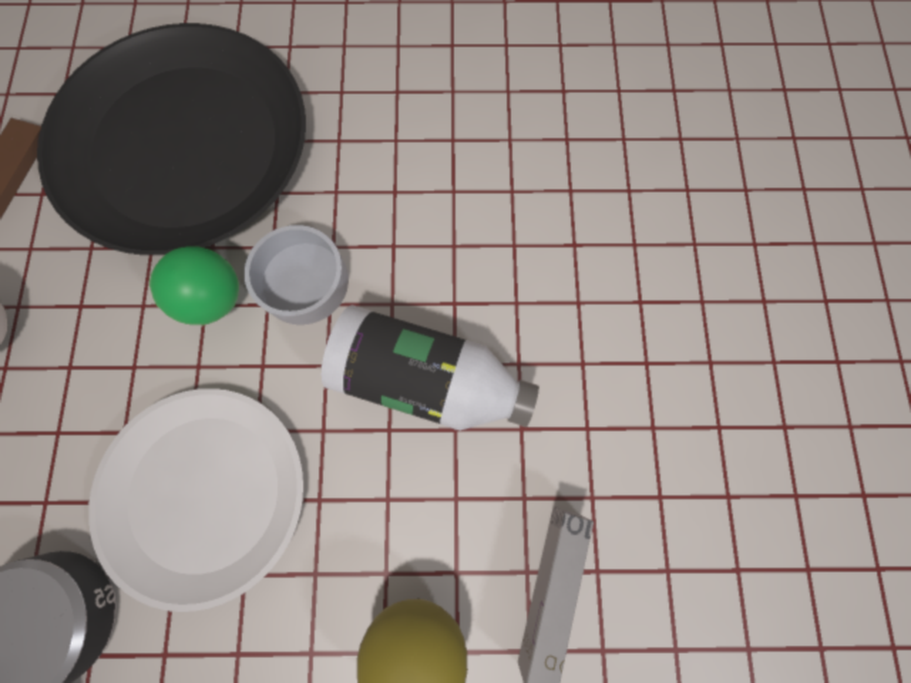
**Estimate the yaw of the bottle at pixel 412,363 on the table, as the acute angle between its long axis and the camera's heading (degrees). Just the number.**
73

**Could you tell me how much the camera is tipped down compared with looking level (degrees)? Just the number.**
77

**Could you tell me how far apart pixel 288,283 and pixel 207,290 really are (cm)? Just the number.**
6

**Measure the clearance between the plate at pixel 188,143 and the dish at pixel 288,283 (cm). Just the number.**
2

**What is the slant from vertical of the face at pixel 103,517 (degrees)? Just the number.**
61

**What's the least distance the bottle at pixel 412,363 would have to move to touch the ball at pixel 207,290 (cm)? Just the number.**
9

